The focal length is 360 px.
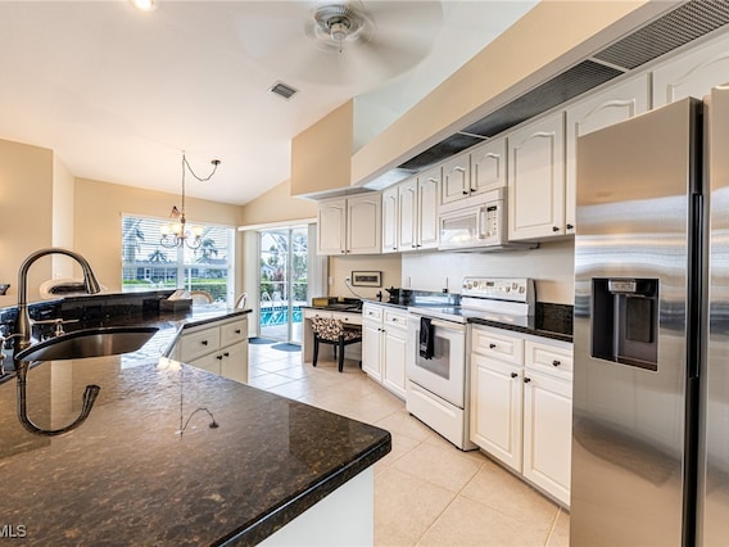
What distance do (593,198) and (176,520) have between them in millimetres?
1613

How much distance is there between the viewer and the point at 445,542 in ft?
5.59

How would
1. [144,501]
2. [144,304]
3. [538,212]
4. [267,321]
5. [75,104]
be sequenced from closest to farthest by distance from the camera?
[144,501] < [538,212] < [144,304] < [75,104] < [267,321]

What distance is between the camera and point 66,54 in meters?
2.78

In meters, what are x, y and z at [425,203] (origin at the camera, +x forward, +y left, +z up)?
(3.43, -0.57, 0.66)

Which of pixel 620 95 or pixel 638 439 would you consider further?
pixel 620 95

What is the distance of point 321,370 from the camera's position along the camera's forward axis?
453 cm

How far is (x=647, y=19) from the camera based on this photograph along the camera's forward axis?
1427mm

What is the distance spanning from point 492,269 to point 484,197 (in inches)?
29.0

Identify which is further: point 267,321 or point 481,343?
point 267,321

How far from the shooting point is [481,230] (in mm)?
2662

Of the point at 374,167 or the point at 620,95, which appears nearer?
the point at 620,95

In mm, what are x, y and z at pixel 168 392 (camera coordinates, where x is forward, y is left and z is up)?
(867, 483, -292)

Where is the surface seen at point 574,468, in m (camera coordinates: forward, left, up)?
(1.51, -0.85, -0.79)

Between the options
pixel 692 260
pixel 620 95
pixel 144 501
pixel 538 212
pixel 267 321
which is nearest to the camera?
pixel 144 501

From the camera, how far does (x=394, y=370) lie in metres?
3.49

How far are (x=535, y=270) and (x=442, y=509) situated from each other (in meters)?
1.75

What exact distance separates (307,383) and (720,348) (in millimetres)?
3502

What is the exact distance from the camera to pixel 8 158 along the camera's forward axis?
3710mm

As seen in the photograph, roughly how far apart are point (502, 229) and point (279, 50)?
78.9 inches

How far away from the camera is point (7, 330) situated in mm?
1408

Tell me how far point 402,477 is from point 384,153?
2623 millimetres

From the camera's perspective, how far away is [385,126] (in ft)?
14.2
